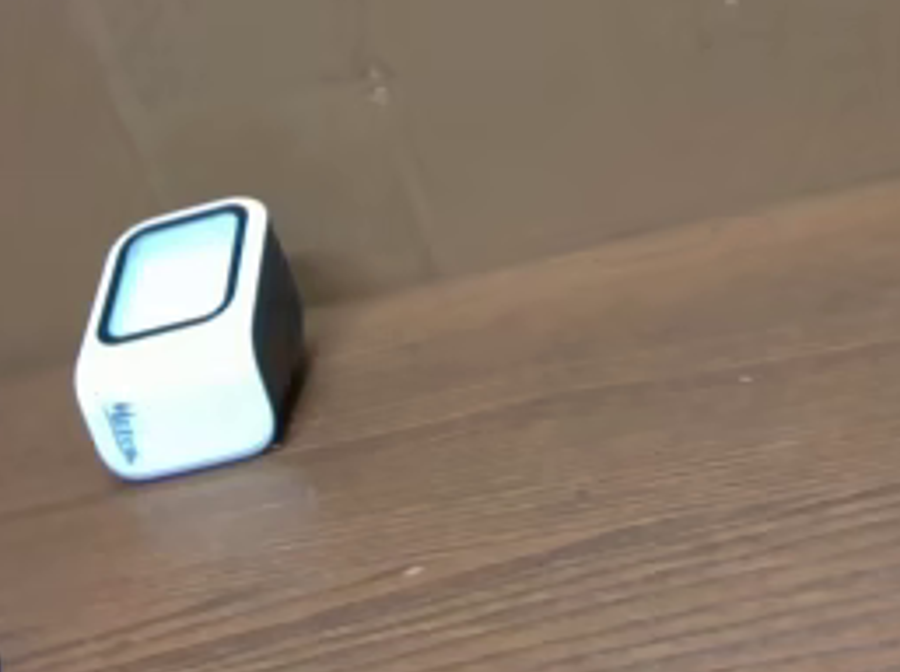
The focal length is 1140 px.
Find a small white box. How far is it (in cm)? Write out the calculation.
Position in the image: (187, 362)
Edges: (80, 367), (301, 311)
Size in pixels = √((301 - 80)² + (367 - 311)²) = 228 px
Actual size ≈ 11.1 cm
Depth = focal length · actual size / size in pixels = 1140 · 11.1 / 228 = 55.5 cm
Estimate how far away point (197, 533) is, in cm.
49.6
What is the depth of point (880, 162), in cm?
61.3
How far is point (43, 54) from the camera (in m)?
0.637
